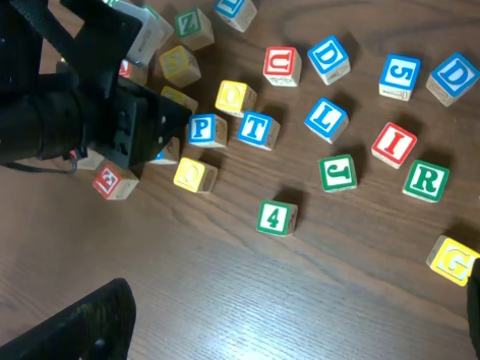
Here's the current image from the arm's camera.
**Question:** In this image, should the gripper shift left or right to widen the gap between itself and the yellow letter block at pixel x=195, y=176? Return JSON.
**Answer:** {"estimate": "right"}

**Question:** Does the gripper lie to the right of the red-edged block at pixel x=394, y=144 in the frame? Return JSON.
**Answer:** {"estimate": false}

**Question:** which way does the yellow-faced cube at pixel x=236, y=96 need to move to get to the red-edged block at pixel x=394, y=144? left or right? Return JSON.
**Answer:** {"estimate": "right"}

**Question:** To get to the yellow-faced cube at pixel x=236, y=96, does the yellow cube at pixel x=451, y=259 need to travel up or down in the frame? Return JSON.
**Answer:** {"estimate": "up"}

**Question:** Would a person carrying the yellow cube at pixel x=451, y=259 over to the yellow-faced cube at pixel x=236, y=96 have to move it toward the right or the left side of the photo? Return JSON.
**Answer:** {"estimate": "left"}

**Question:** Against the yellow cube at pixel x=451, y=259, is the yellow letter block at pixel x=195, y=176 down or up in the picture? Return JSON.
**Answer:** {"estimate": "up"}

